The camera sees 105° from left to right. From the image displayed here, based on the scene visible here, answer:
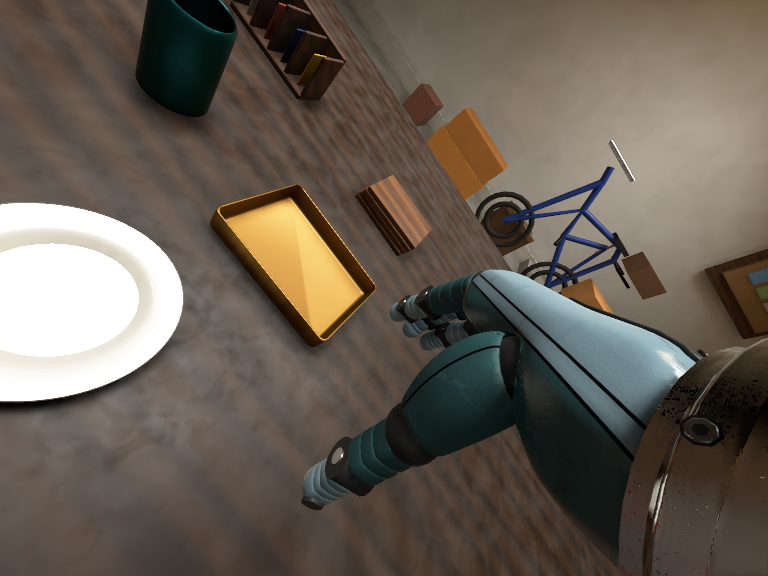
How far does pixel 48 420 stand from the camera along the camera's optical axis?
9.24 inches

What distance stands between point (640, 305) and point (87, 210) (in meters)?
4.840

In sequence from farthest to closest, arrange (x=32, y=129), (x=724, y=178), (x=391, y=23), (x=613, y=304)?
(x=613, y=304), (x=391, y=23), (x=724, y=178), (x=32, y=129)

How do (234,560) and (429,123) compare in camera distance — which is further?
(429,123)

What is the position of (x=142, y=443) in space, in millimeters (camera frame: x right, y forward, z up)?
(-216, 266, -139)

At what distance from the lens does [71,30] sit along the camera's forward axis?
36.9 centimetres

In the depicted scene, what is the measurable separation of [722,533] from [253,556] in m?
0.383

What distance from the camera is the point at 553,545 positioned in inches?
24.73

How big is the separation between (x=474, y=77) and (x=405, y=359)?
387.7 cm

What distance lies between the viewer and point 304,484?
0.109 meters

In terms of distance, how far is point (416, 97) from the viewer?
3.254 meters

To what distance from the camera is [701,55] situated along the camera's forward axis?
8.404 ft

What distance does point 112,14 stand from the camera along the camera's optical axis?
1.367ft

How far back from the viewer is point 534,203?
12.006 ft

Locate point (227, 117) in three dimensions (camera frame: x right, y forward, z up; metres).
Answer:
(-0.256, 0.485, 0.279)

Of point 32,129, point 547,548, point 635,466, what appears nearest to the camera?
point 635,466

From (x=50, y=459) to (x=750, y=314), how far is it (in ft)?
16.624

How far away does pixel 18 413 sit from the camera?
0.742 feet

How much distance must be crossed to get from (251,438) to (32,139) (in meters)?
0.379

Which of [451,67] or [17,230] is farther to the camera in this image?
[451,67]

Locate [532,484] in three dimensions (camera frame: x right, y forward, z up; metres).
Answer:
(0.334, 0.666, -0.441)

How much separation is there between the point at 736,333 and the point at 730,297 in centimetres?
53.9
